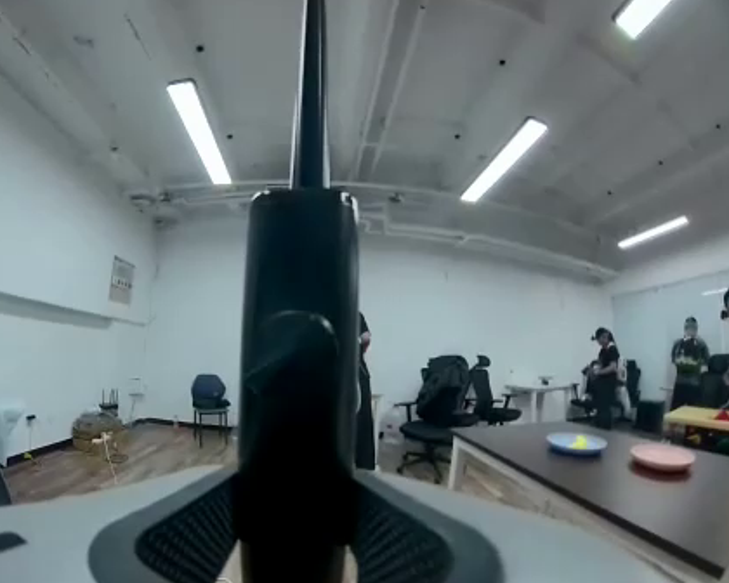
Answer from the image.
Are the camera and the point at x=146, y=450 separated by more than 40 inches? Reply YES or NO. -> YES
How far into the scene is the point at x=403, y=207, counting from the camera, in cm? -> 371.3
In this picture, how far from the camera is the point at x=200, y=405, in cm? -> 240.6
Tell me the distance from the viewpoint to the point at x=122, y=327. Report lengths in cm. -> 236.3
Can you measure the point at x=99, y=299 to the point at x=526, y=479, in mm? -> 3723
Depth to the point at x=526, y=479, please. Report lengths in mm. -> 697
